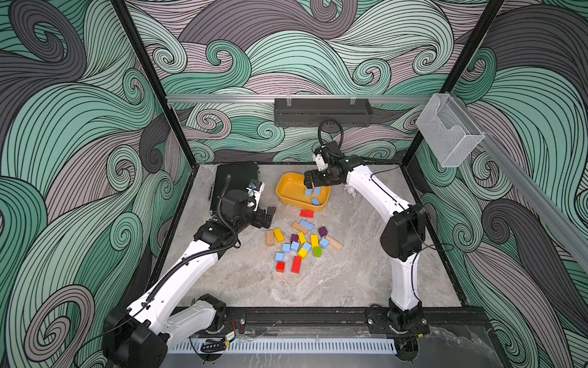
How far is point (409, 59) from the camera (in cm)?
86.4
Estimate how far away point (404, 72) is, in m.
0.905
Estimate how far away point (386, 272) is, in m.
0.859
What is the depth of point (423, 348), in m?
0.705
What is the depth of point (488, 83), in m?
0.761
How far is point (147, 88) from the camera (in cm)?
89.1
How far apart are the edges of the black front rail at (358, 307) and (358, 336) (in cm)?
8.6
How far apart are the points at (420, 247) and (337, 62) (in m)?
0.721
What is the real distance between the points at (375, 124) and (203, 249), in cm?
94.6
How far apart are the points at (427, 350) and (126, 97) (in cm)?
129.7
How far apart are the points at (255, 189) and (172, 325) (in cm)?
37.7
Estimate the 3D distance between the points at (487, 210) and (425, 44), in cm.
63.4
